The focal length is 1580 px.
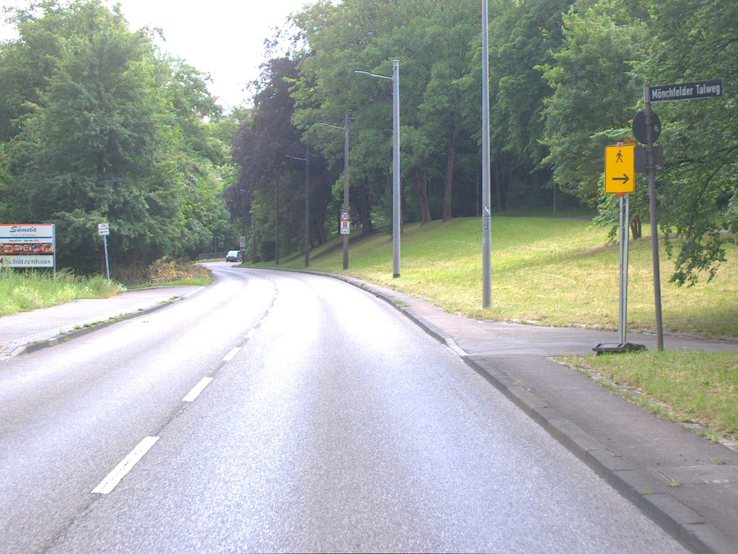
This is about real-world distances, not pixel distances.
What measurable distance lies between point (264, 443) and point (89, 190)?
61.3 metres

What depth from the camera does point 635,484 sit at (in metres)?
9.83

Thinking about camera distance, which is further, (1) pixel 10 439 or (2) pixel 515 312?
(2) pixel 515 312

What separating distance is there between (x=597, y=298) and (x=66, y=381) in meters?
18.8

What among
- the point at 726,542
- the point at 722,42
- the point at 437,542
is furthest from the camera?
the point at 722,42

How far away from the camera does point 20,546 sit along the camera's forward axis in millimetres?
8222

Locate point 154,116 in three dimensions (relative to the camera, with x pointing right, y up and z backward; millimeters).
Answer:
(-9872, 7335, -72805)

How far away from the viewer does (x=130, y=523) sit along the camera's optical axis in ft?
29.5

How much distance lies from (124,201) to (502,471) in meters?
62.4

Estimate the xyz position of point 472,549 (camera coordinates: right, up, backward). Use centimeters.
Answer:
(54, -141, -823)

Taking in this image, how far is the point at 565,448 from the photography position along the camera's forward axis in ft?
40.2

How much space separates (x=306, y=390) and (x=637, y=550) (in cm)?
968

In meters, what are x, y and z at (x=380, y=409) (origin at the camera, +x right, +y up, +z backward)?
(0.11, -1.29, -15.44)

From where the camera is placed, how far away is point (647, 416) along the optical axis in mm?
13705

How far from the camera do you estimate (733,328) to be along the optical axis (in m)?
25.2

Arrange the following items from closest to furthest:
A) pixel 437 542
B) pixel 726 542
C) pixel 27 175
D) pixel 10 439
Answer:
pixel 726 542, pixel 437 542, pixel 10 439, pixel 27 175

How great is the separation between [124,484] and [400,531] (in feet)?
8.65

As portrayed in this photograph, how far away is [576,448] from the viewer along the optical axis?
40.0 ft

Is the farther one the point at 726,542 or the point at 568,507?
the point at 568,507

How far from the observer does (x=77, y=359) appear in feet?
77.3

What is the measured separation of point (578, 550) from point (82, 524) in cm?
281

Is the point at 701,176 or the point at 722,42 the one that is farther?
the point at 701,176

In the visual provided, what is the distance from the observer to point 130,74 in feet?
241
